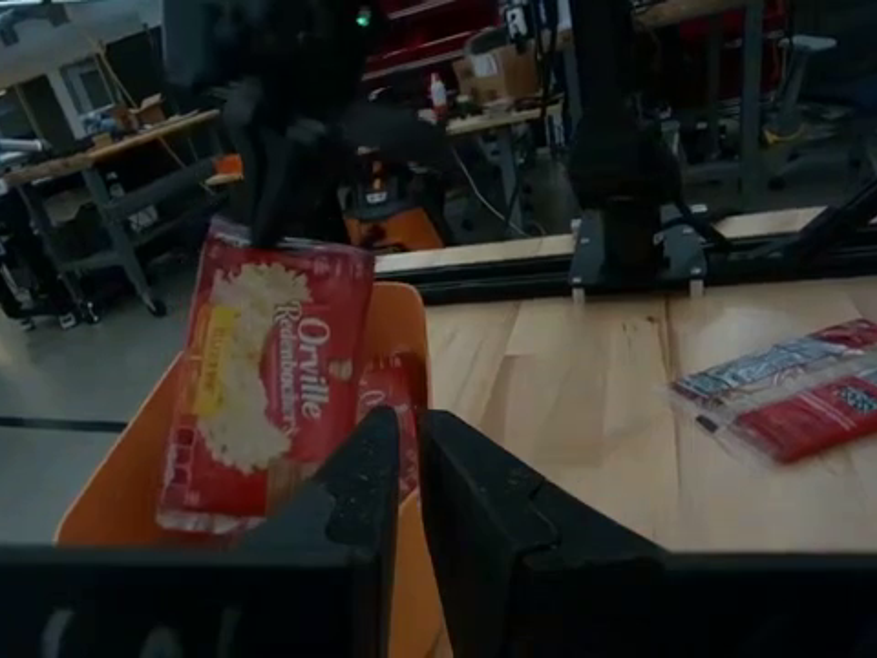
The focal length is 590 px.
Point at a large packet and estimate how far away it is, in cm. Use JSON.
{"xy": [271, 366], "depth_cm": 32.9}
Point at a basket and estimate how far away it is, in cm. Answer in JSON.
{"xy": [108, 520], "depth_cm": 31.0}
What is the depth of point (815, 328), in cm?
47.2
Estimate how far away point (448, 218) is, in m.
3.03
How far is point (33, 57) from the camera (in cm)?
454.3
